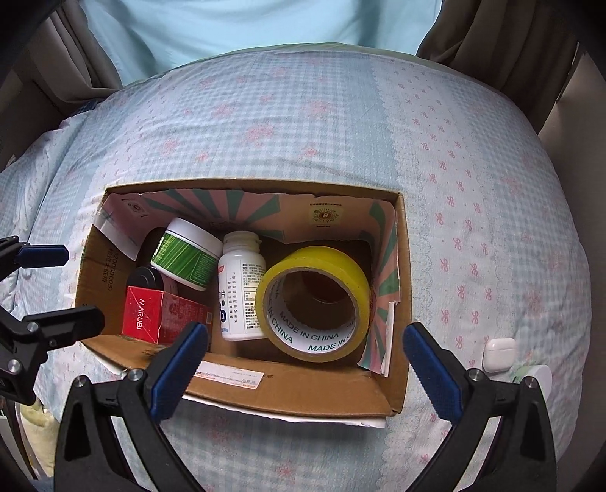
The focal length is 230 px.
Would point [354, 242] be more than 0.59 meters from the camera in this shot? nope
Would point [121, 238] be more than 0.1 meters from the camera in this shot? yep
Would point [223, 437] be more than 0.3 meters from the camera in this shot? nope
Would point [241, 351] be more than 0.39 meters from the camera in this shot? nope
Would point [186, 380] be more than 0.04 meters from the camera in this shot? yep
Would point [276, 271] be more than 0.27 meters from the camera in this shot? nope
